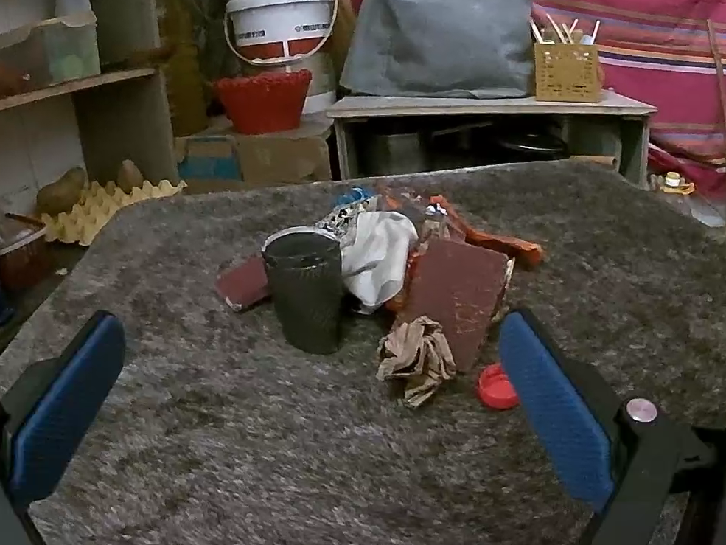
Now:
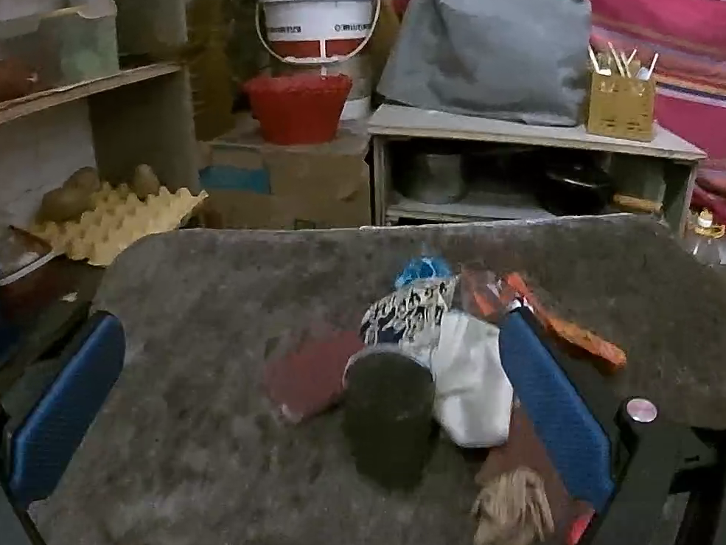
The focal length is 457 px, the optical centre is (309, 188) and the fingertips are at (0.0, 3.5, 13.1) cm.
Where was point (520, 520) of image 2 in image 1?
[419, 358]
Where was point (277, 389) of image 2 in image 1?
[223, 288]
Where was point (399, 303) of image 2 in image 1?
[330, 219]
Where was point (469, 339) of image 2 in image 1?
[376, 224]
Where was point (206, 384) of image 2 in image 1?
[166, 294]
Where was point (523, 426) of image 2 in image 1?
[425, 285]
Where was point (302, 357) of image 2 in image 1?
[246, 268]
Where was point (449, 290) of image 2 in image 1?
[372, 203]
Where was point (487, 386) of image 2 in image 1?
[389, 252]
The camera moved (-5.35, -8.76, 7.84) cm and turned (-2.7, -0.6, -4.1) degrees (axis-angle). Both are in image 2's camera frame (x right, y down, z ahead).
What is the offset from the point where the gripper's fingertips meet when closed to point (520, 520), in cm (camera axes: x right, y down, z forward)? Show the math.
Match in image 1: (419, 358)
Lens distortion: too large to triangulate
Depth by eye ≈ 17.9 cm
Right of the camera ≈ 11.5 cm
Down from the camera ≈ 18.1 cm
From the fingertips = (right, down, depth) - fingertips = (11.5, 18.1, 17.9) - (0.0, 3.5, 13.1) = (11.5, 14.6, 4.8) cm
Between the fingers? no
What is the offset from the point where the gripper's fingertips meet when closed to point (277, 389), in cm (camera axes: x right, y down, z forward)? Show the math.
Match in image 1: (223, 288)
Lens distortion: too large to triangulate
Depth by eye ≈ 32.2 cm
Right of the camera ≈ -2.4 cm
Down from the camera ≈ 15.3 cm
From the fingertips = (right, down, depth) - fingertips = (-2.4, 15.3, 32.2) - (0.0, 3.5, 13.1) = (-2.4, 11.8, 19.1) cm
Between the fingers? no
